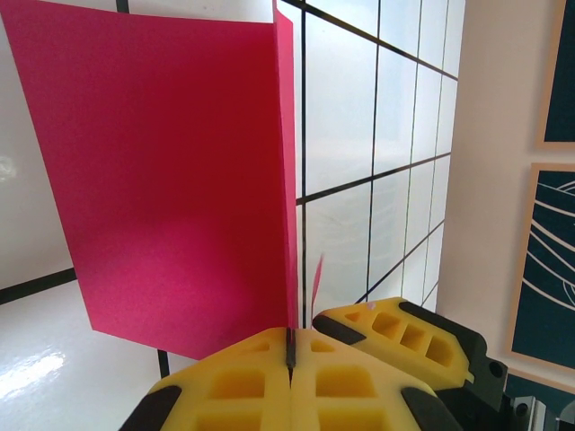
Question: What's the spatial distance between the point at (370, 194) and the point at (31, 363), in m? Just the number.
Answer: 0.239

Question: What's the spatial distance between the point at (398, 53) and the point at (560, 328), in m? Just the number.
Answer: 0.534

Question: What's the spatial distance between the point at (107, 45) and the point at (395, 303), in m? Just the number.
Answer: 0.146

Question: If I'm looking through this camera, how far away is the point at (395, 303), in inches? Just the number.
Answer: 6.4

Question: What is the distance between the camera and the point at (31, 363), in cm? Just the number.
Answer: 9.8

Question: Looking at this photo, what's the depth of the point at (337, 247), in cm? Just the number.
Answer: 24.7

